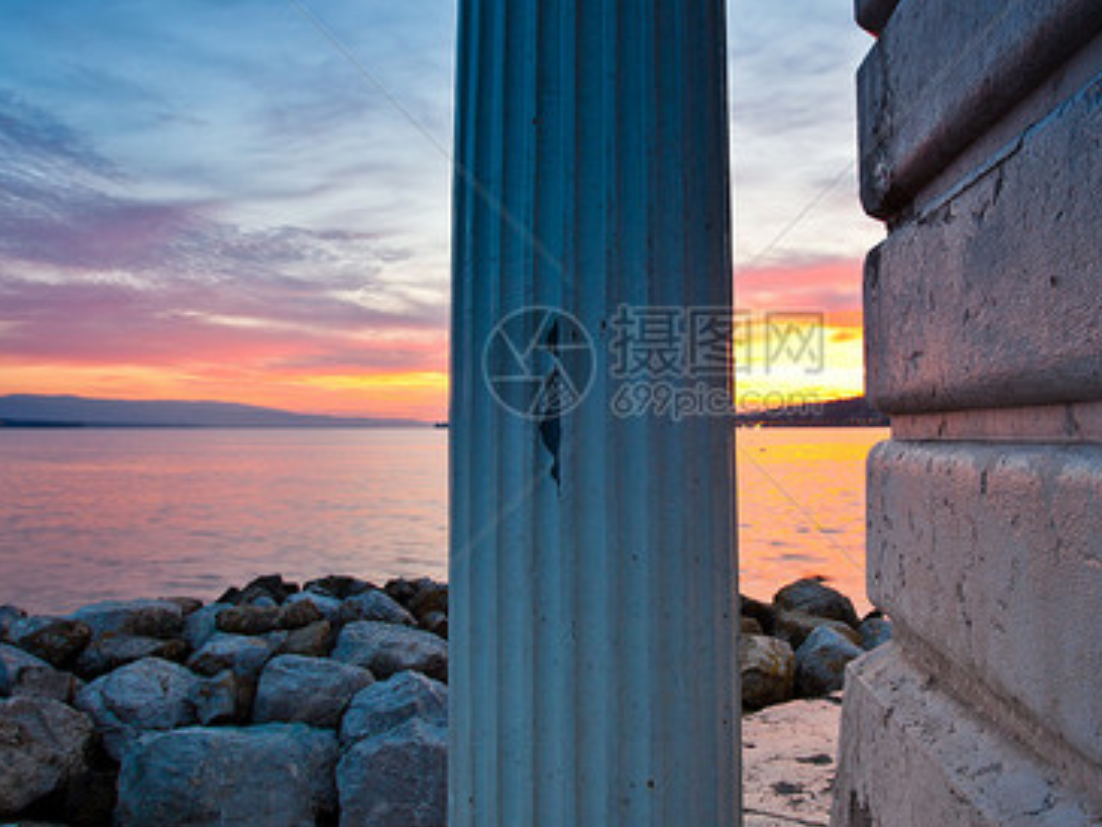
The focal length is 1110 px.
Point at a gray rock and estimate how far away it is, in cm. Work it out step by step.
Location: (228, 786)
Edge pixels: (116, 801), (331, 777)
Apparent span = √((331 − 116)² + (801 − 777)²) = 216 px
Real span ≈ 95.0 cm
Distance from the camera = focal length × real span / apparent span = 1110 × 95.0 / 216 = 488.2 cm
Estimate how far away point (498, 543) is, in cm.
247.5
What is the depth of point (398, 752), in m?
5.09
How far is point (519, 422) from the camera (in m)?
2.49
